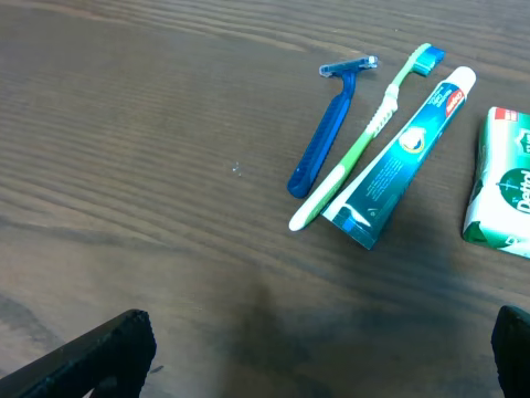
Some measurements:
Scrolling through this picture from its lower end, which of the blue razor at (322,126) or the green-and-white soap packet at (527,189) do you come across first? the green-and-white soap packet
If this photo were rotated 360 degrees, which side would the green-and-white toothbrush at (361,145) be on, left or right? right
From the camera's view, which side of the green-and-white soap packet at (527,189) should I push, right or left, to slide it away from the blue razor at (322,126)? left
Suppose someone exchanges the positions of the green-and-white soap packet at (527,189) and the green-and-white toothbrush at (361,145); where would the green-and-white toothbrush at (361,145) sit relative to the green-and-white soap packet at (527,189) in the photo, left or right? right
